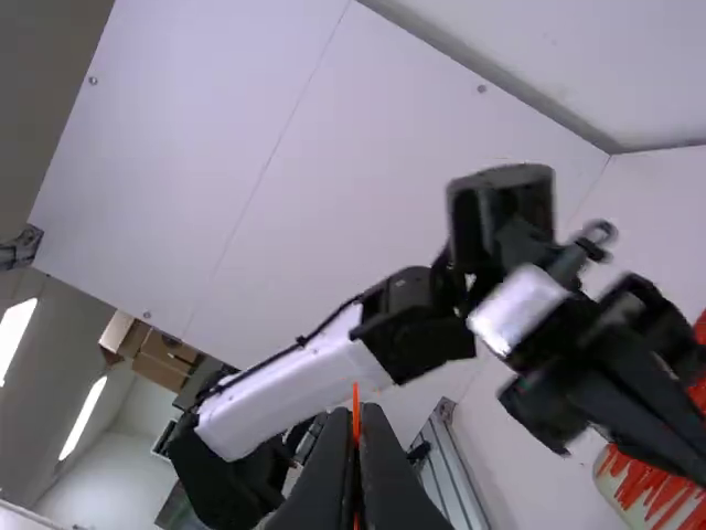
Question: From where this photo was taken, how far away is the spot at (382, 305)?
A: 23 cm
B: 71 cm
C: 33 cm
D: 48 cm
Answer: C: 33 cm

Question: From where this photo was taken, how far away is the spot at (325, 123)?
A: 361 cm
B: 743 cm
C: 85 cm
D: 175 cm
Answer: C: 85 cm

Question: From where this photo was taken, how far away is the spot at (268, 465)?
A: 63 cm
B: 41 cm
C: 97 cm
Answer: B: 41 cm

Question: From where this photo was taken, how far away is the spot at (533, 278)?
A: 34 cm
B: 19 cm
Answer: B: 19 cm

Question: From where this photo was taken, how far away is the spot at (86, 350)?
A: 43 cm
B: 189 cm
C: 90 cm
D: 397 cm
Answer: D: 397 cm

Question: From where this photo was taken, how far away is the spot at (680, 329)?
A: 50 cm
B: 23 cm
Answer: B: 23 cm

Question: Distance between the spot at (86, 350) and the spot at (533, 278) please
A: 462 cm
B: 326 cm
C: 655 cm
Answer: A: 462 cm

Question: Work out how far the spot at (382, 305) is from the spot at (325, 123).
A: 127 cm
B: 62 cm
Answer: B: 62 cm

